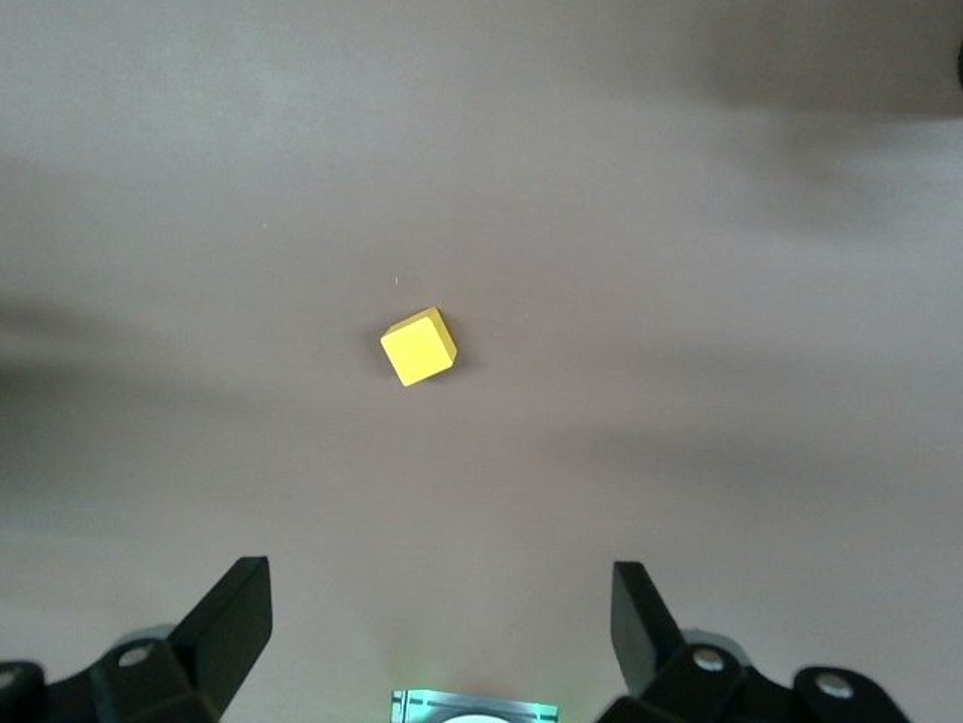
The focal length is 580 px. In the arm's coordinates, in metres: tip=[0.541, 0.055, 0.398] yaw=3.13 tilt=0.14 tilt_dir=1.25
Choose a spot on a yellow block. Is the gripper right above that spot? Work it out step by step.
Yellow block: pixel (419, 347)
Spot straight below the gripper: (487, 321)
Gap right in the picture ≈ -0.058 m
Gap up in the picture ≈ -0.013 m
Picture right, in the arm's axes = (cos(yaw), sin(yaw)) = (cos(3.13), sin(3.13)) = (-1.000, 0.012)
Picture up, in the arm's axes = (-sin(yaw), cos(yaw)) = (-0.012, -1.000)
Move = gap right × picture right + gap up × picture up = -0.058 × (-1.000, 0.012) + (-0.013) × (-0.012, -1.000) = (0.058, 0.012) m
Target = tip + move = (0.541, 0.055) + (0.058, 0.012) = (0.599, 0.067) m
Distance to move = √(0.058² + 0.012²) = 0.059 m
Lined up (within 0.02 m)? 0.059 ≥ 0.02, so no
